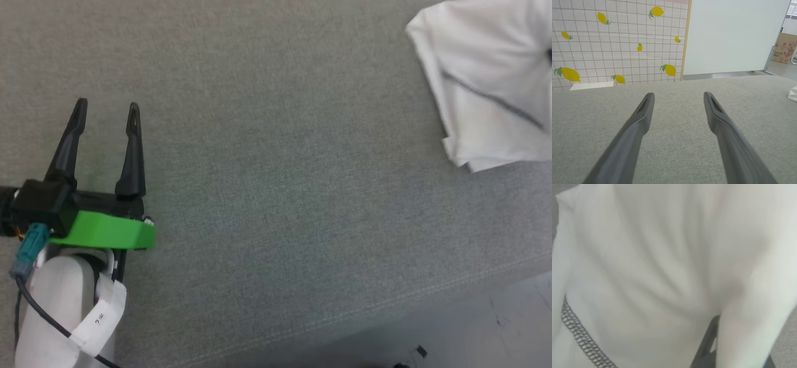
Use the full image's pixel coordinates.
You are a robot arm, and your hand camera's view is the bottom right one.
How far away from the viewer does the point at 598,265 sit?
0.158 m

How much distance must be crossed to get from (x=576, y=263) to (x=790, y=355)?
200mm

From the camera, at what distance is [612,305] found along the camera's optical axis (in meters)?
0.150

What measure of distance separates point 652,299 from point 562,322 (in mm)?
64

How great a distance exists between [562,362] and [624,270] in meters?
0.067

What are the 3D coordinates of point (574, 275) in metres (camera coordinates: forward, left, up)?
(0.168, 0.062, 0.000)

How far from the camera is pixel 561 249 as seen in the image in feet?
0.590

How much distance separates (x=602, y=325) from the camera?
15.1 cm

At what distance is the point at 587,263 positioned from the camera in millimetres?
164

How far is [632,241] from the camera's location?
0.148 meters

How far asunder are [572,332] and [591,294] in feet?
0.086

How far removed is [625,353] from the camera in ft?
0.471

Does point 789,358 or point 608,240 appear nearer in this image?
point 608,240

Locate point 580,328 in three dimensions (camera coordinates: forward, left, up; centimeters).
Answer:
(15.6, 5.6, -3.3)

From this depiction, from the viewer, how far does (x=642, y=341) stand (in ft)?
0.458

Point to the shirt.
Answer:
(657, 273)
